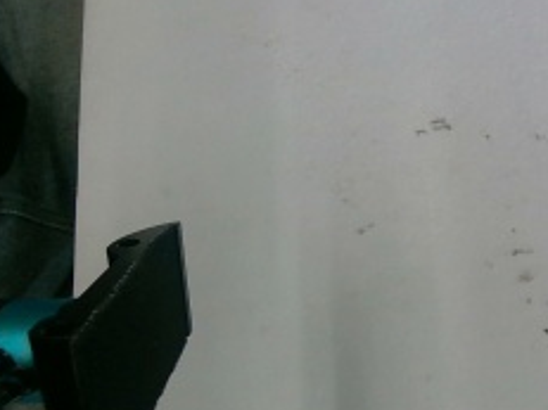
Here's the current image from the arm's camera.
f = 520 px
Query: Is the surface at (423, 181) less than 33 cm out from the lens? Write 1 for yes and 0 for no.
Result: 1
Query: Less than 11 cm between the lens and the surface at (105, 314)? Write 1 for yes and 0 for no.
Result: 1
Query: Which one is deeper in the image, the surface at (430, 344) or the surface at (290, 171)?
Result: The surface at (290, 171).
